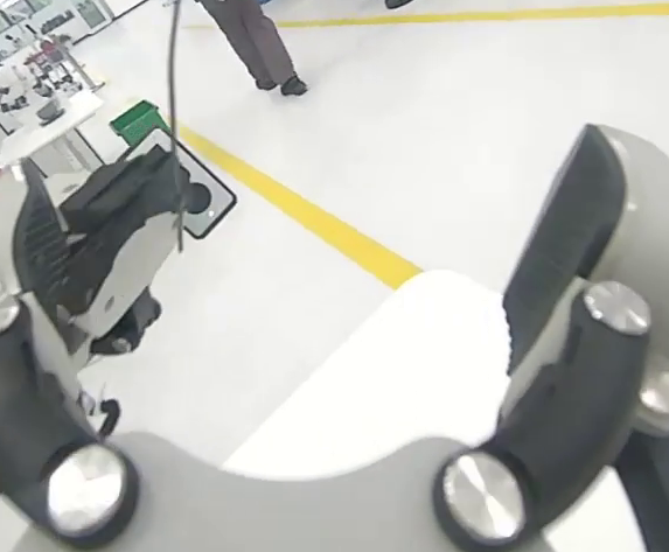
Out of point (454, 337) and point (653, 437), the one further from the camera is point (454, 337).
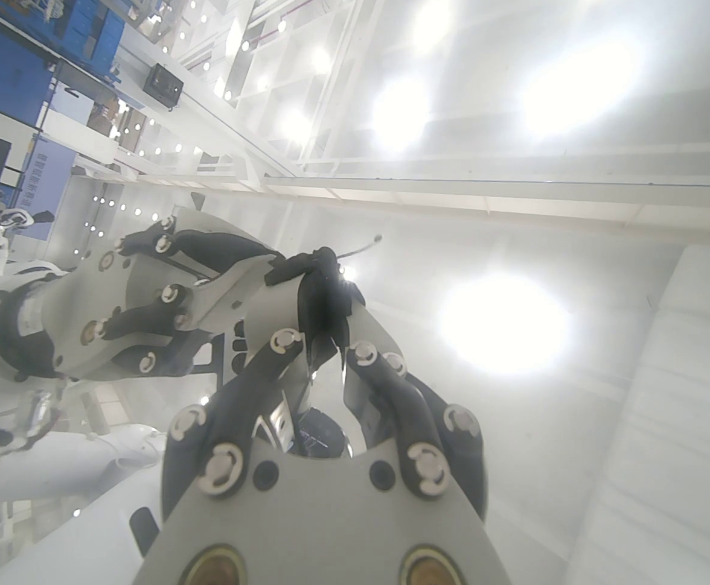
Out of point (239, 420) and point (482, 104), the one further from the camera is point (482, 104).
